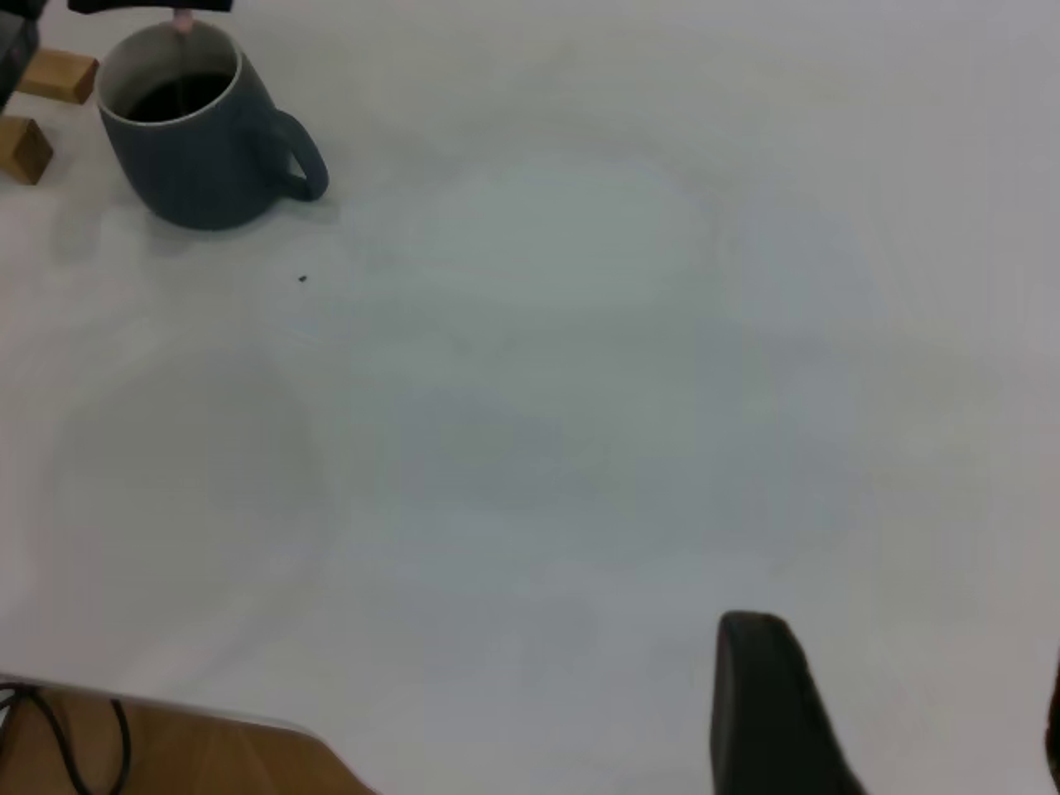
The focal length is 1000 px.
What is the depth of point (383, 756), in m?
0.457
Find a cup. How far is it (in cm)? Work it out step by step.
Position in the image: (201, 139)
Edge pixels: (122, 168), (269, 94)
Size in the image = √((269 - 122)² + (168 - 94)²) = 165 px
Actual size ≈ 9.6 cm
Distance from the camera = focal length · actual size / size in the image = 1000 · 9.6 / 165 = 58.2 cm
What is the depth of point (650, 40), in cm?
69.0
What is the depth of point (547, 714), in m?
0.463
